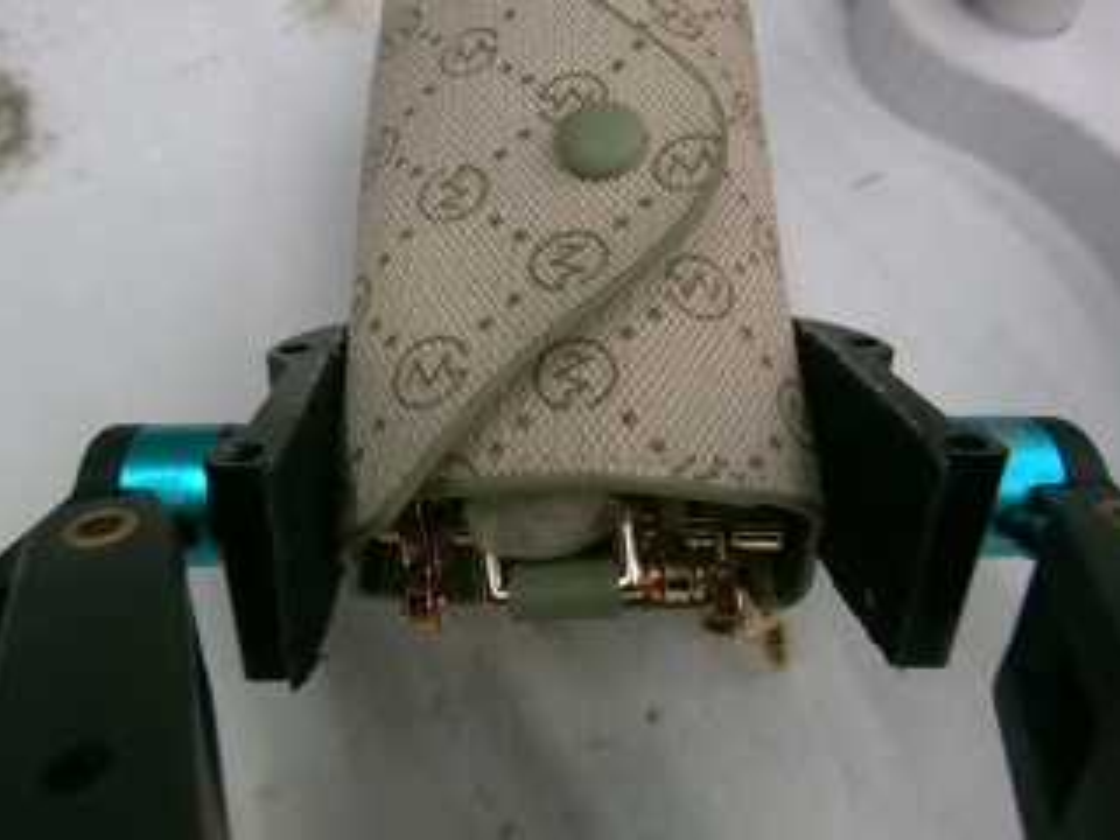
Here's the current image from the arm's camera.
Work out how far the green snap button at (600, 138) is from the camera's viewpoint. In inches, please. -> 3.5 inches.
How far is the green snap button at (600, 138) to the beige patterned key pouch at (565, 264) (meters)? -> 0.016 meters.
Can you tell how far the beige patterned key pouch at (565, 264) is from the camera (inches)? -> 3.4 inches.
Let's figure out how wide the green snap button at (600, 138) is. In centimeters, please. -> 1.1 centimeters.
